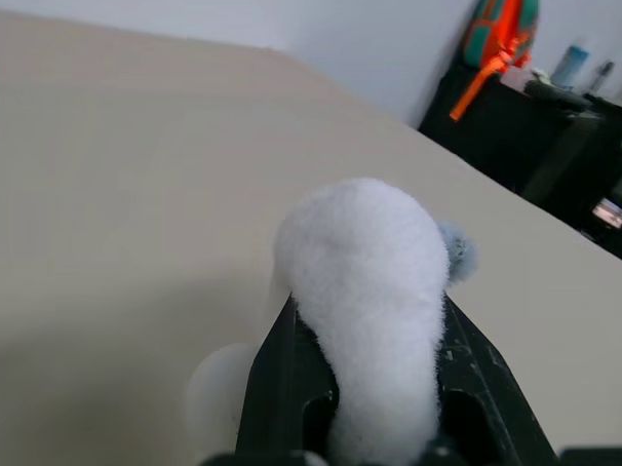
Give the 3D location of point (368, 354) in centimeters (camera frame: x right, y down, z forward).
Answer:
(0.9, 1.8, 6.0)

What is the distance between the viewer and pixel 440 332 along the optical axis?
0.218 ft

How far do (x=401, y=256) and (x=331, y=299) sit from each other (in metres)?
0.013

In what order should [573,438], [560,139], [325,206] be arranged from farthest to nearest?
1. [560,139]
2. [573,438]
3. [325,206]

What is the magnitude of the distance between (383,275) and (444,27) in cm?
102.5

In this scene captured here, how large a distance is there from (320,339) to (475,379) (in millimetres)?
25

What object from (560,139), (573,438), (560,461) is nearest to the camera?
(560,461)

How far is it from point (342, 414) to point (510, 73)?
1.059 meters

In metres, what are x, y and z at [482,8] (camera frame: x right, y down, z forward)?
(0.404, -0.530, 0.936)

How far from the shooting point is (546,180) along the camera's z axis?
101.1 cm

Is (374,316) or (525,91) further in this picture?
(525,91)

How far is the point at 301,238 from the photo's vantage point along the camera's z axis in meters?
0.073

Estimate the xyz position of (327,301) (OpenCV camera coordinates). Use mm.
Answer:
(3, 11, 66)

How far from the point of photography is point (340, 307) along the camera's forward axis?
6.5 centimetres

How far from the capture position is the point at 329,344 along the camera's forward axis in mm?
64

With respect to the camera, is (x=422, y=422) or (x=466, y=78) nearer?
(x=422, y=422)

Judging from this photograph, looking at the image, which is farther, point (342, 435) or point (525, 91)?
point (525, 91)

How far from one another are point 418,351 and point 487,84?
105.3cm

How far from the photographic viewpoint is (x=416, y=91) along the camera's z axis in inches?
39.45

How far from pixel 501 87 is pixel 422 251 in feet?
3.385

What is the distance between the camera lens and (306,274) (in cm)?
7.0

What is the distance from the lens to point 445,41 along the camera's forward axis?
3.131ft

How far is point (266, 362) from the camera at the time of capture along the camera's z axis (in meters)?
0.065
